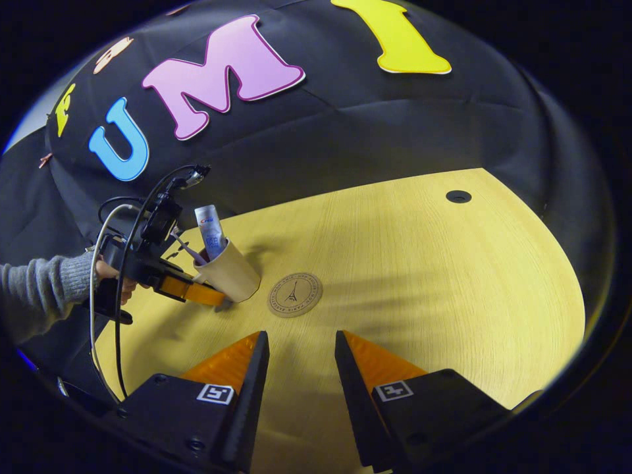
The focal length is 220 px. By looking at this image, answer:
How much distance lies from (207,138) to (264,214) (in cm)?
28.4

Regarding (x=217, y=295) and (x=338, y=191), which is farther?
(x=338, y=191)

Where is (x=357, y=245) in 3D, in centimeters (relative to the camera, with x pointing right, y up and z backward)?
(6.7, -1.5, -33.5)

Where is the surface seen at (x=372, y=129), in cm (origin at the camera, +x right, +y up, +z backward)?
(12.3, 25.6, -38.2)

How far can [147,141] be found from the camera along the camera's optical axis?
1.309ft

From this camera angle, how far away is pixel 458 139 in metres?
0.35

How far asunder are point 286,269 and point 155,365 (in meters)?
0.34

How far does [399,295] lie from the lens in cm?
22.9

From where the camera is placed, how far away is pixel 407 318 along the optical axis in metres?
0.20

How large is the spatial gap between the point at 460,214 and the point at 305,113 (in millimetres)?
365

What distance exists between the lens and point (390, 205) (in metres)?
0.39

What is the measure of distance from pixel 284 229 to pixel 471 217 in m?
0.37

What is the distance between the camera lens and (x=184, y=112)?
348 mm

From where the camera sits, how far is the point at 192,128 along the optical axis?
0.39m

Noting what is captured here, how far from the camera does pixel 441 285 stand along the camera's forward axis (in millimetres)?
215

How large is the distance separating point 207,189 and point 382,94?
54.3cm

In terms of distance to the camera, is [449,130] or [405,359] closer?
[405,359]

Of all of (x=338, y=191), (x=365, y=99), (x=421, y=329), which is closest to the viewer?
(x=421, y=329)

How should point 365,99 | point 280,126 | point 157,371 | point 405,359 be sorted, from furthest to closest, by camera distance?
point 280,126
point 365,99
point 157,371
point 405,359

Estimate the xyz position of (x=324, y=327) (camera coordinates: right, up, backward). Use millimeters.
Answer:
(12, -121, -230)

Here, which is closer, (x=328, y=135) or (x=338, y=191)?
(x=328, y=135)

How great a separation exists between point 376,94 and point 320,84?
0.360 ft

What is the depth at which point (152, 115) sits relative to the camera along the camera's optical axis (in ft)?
1.10
